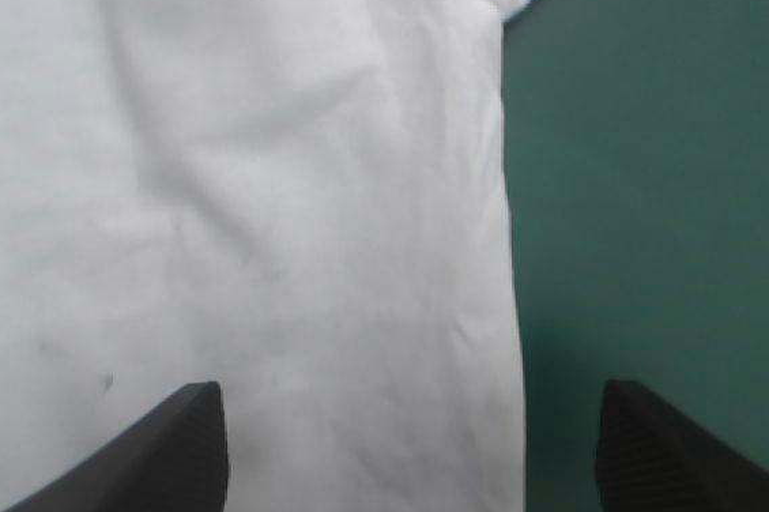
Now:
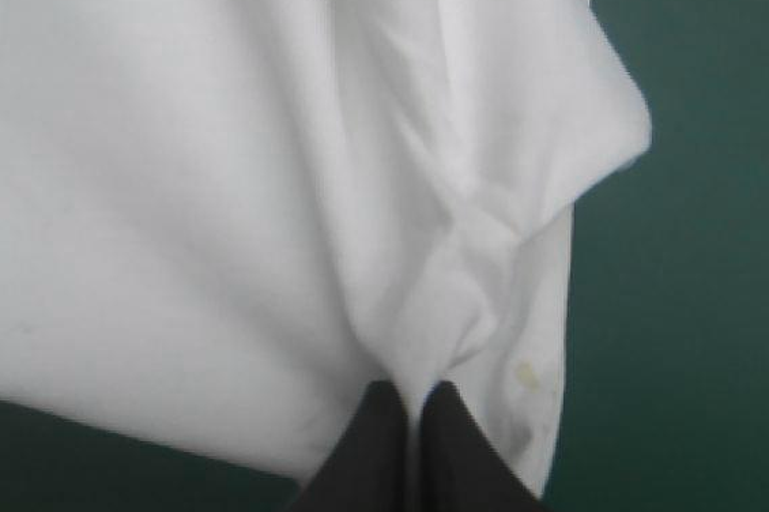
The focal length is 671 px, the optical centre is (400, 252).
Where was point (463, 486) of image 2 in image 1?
on the gripper
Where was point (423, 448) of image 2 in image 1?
on the gripper
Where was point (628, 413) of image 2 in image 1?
out of view
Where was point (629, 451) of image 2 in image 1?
out of view
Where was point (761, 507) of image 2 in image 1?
out of view
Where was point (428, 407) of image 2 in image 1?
on the gripper
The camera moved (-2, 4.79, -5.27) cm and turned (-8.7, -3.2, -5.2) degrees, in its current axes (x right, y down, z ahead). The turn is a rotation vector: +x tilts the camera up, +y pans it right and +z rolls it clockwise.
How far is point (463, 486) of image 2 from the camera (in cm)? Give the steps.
Same point in image 1: it moves with the camera, so can't triangulate
Depth by eye ≈ 8.4 cm
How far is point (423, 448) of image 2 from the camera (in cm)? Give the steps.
Same point in image 1: it moves with the camera, so can't triangulate
Depth by eye ≈ 10.1 cm
